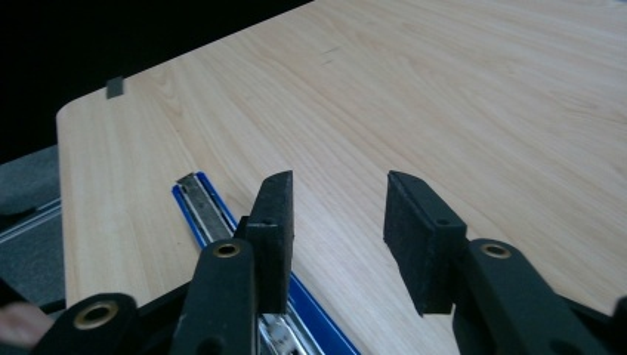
How far is the stapler at x=203, y=203 from where the picture was taken, in cm? Number only.
20.6
For this image, determine the depth of the spot at pixel x=105, y=238. Give it in cm. Number only.
24.7
what is the distance from camera to the spot at pixel x=590, y=117 minus the distance to the spot at pixel x=401, y=303
Give it in cm. Number only.
6.8
Report the depth value at the spot at pixel x=507, y=262. Give it in cm. Number only.
6.3
Please tell me whether the spot at pixel x=185, y=68 or the spot at pixel x=382, y=76 is farther from the camera.
spot at pixel x=185, y=68
For this image, determine the depth of the spot at pixel x=460, y=65. Give it in cm. Number only.
32.1
Say how far the spot at pixel x=382, y=76 is from the stapler at x=203, y=203. Give it in cm. Number only.
22.5
